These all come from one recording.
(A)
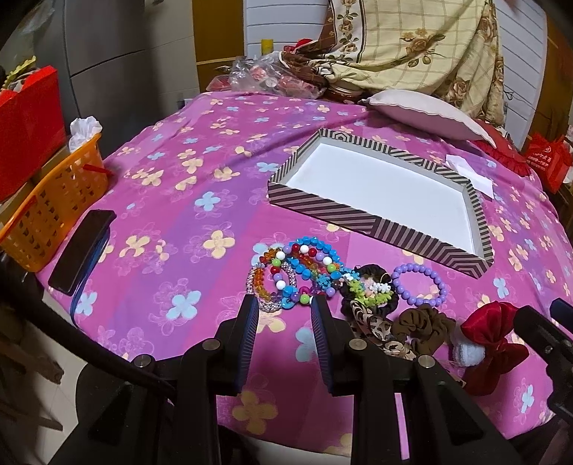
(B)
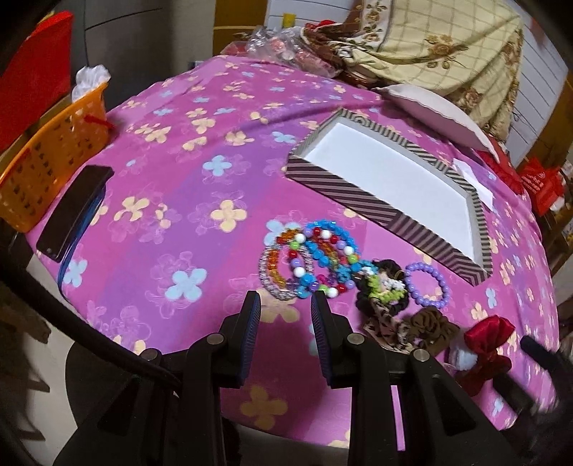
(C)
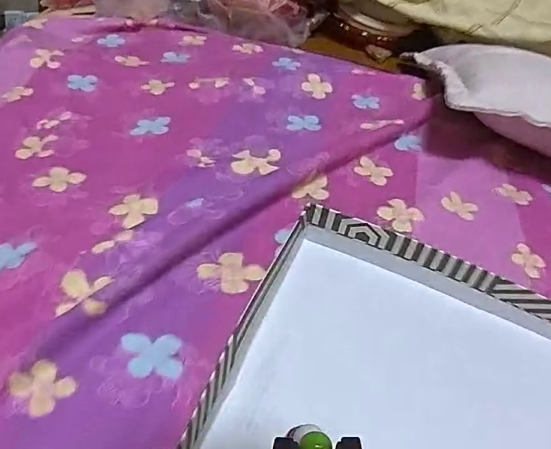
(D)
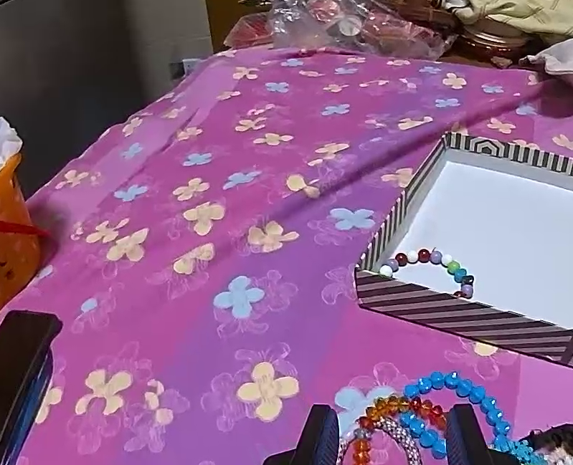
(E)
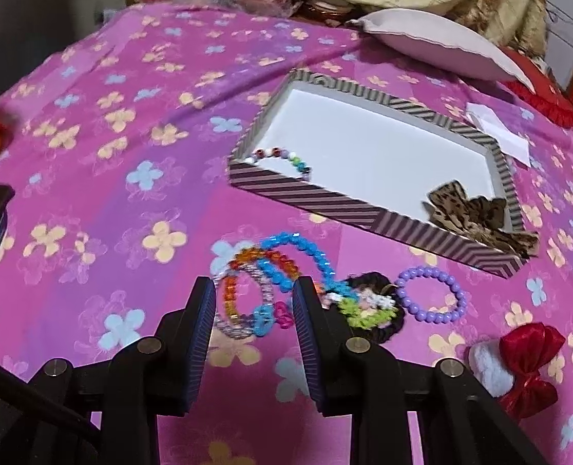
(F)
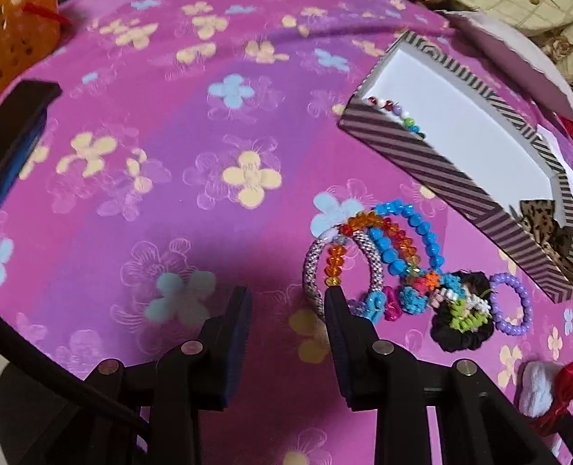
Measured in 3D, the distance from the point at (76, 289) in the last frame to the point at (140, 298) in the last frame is 0.044 m.
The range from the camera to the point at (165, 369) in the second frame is 0.062 m.
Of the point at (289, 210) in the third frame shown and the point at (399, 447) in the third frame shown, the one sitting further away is the point at (289, 210) in the third frame shown.
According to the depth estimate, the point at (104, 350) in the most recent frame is 0.124 m from the camera.
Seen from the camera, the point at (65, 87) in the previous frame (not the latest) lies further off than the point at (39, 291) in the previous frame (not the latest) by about 0.188 m.
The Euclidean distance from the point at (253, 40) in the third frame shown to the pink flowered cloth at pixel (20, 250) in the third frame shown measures 0.535 m.
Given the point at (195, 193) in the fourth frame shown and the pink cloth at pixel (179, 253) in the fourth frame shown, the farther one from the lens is the point at (195, 193) in the fourth frame shown.
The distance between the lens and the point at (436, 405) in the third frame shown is 0.262 m.
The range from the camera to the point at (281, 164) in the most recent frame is 0.194 m.
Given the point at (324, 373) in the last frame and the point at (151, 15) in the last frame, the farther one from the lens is the point at (151, 15) in the last frame.
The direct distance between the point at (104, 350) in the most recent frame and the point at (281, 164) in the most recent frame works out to 0.166 m.
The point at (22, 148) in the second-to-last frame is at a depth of 0.302 m.
